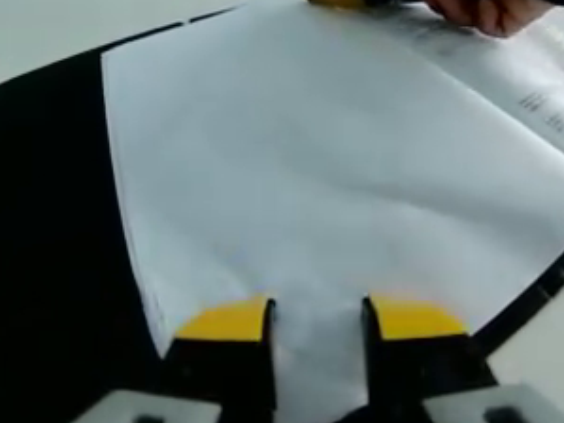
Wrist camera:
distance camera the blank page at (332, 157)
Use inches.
Looks like 6.8 in.
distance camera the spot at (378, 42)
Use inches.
Looks like 9.2 in.
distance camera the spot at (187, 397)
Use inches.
Looks like 2.9 in.
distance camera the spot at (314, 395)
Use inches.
Looks like 4.4 in.
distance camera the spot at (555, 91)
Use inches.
Looks like 7.2 in.
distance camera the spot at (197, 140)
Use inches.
Looks like 7.6 in.
